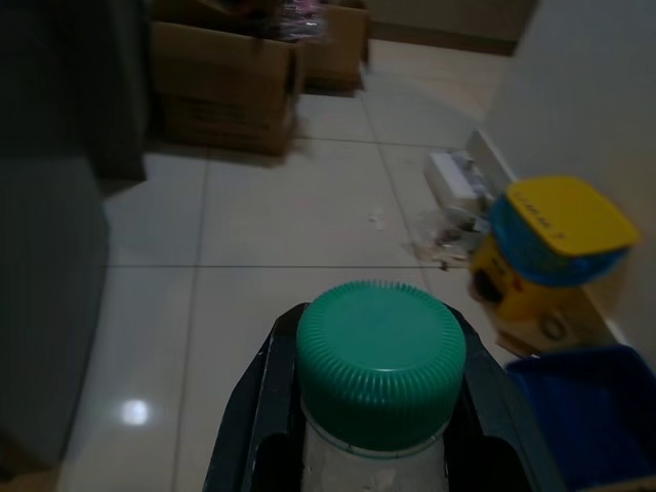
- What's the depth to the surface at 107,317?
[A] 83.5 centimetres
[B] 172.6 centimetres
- A
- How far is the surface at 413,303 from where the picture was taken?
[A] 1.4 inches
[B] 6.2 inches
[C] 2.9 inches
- C
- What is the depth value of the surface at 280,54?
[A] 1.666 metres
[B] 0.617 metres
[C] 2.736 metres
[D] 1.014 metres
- D
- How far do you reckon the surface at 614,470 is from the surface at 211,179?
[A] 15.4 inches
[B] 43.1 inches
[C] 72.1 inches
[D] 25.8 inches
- B
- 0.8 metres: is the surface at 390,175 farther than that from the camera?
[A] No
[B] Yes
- B
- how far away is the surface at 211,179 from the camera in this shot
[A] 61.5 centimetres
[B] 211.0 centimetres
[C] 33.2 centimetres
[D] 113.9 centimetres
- D
